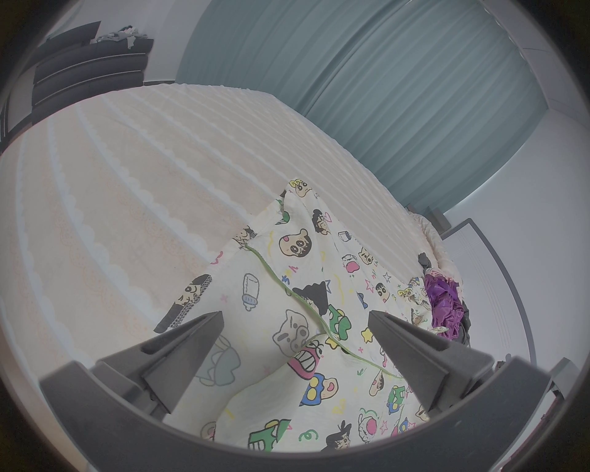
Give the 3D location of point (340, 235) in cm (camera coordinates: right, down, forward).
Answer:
(9.3, -0.1, 31.0)

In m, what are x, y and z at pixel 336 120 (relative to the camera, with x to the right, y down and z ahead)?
(0.355, -0.959, 1.129)

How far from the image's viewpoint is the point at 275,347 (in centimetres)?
13.4

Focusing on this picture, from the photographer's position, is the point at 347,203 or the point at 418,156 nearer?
the point at 347,203

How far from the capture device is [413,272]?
47.0 cm

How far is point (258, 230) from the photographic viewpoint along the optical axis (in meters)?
0.204

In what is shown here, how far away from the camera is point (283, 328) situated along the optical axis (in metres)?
0.150

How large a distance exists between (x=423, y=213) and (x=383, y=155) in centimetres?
86.8

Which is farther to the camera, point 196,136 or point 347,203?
point 347,203

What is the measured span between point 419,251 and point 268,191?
0.817m

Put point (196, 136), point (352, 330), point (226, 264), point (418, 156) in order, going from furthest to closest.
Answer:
point (418, 156), point (196, 136), point (352, 330), point (226, 264)

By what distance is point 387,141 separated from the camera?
1110 mm

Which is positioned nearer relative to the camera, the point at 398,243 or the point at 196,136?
the point at 196,136

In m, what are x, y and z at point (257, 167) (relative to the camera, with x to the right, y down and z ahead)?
(-0.069, -0.131, 0.288)

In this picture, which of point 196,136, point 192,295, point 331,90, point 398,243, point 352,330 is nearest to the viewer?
point 192,295

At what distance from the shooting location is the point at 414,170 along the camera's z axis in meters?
1.174

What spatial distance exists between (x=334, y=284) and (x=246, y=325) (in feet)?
0.451

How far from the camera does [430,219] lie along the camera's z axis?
4.480ft

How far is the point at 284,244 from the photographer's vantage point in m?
0.214

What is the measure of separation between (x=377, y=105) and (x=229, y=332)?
5.156 feet

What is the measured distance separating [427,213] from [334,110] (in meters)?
1.425

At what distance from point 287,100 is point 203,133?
1278 millimetres

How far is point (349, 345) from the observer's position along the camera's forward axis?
6.83 inches
